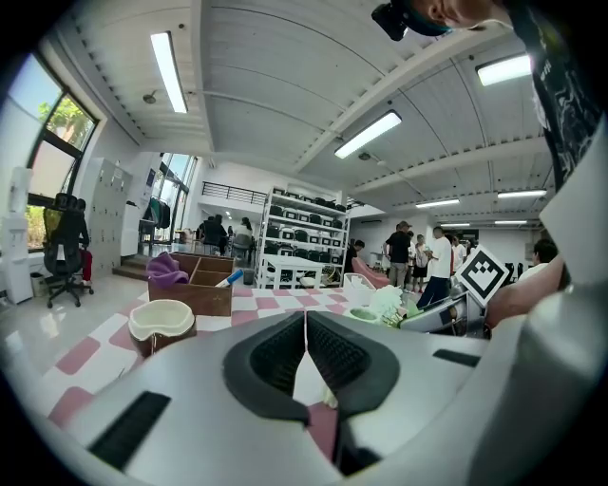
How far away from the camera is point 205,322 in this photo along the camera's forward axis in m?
0.240

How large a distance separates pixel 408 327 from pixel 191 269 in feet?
1.660

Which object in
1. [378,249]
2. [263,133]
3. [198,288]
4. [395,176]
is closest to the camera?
[198,288]

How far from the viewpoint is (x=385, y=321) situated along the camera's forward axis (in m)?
0.215

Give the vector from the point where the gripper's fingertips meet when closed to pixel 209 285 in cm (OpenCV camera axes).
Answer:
(-24.5, 5.5, 20.4)

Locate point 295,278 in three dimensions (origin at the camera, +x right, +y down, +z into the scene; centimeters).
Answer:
(-13.4, 61.4, 236.1)

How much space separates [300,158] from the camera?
2927 mm

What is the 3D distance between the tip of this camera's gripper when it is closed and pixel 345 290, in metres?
0.477

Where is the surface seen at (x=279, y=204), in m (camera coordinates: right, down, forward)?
(-0.535, -0.839, 3.094)

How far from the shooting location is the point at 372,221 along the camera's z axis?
541.0 centimetres

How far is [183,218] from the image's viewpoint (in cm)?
496.6

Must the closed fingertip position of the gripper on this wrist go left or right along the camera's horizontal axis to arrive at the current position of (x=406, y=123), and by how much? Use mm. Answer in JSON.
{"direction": "right", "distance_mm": 1477}

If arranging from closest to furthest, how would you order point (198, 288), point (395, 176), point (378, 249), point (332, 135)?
point (198, 288), point (332, 135), point (395, 176), point (378, 249)

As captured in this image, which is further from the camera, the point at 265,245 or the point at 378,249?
the point at 378,249

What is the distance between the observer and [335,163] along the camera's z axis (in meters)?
2.958

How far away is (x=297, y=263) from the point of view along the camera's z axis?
162.8 centimetres

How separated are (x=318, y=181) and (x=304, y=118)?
1839mm

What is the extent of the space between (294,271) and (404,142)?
2.922 metres

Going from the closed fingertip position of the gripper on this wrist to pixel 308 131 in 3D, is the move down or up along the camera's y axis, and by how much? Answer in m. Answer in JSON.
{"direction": "up", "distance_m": 1.949}

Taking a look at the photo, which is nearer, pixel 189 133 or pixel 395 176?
pixel 189 133

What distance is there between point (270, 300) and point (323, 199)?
123.55 inches

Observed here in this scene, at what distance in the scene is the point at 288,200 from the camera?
9.316 ft

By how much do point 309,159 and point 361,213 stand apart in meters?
3.232

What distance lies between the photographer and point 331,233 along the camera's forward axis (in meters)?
3.698

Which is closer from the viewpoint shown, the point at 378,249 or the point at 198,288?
the point at 198,288

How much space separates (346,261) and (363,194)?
2171 millimetres

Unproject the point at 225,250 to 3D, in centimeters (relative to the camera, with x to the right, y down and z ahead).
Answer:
(-210.4, 21.3, 357.1)
